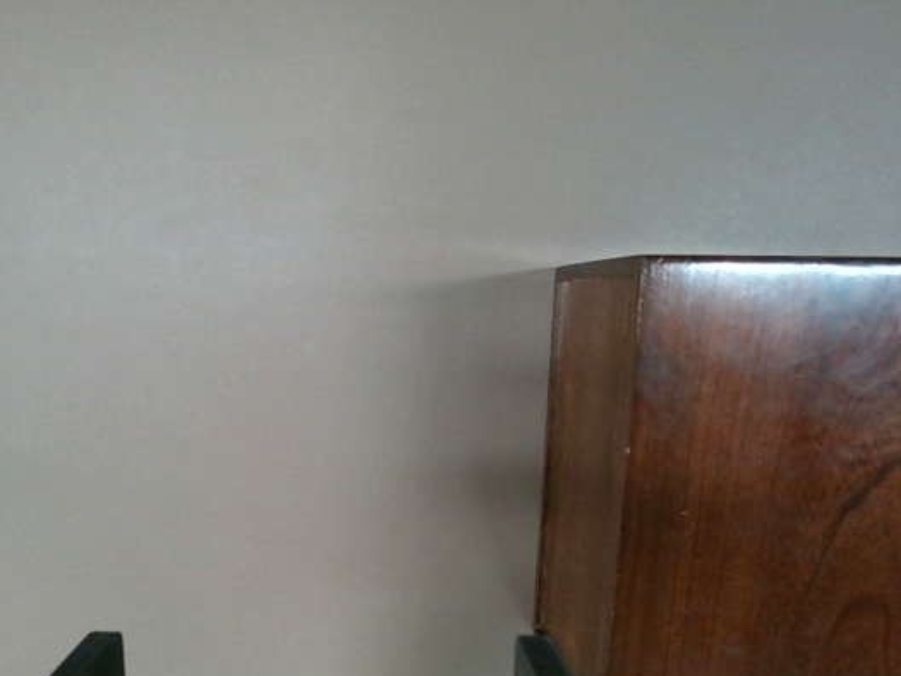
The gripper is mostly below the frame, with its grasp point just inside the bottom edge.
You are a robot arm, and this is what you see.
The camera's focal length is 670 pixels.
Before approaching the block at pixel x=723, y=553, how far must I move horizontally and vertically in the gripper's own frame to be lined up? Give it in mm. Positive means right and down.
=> (231, 40)
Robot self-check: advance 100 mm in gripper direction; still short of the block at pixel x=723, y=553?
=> yes
